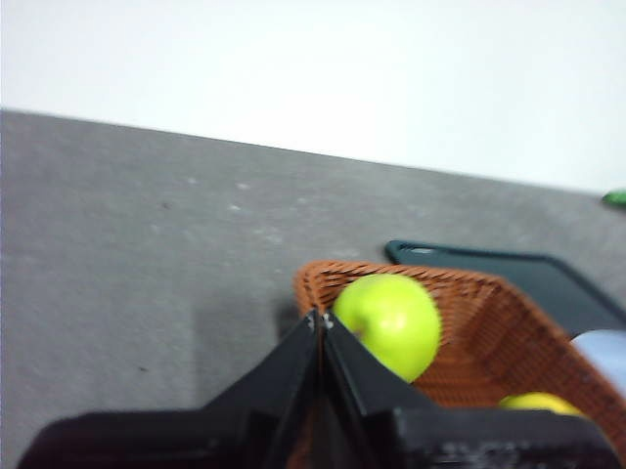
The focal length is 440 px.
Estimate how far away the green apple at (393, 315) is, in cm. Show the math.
Actual size ≈ 6.9 cm
Edges: (356, 279), (434, 356)
Size in the image = √((434 - 356)² + (356 - 279)²) = 110 px
Depth = focal length × actual size / size in the image = 440 × 6.9 / 110 = 27.6 cm
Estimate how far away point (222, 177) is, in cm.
61.0
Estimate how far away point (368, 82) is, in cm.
77.4
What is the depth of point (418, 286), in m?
0.302
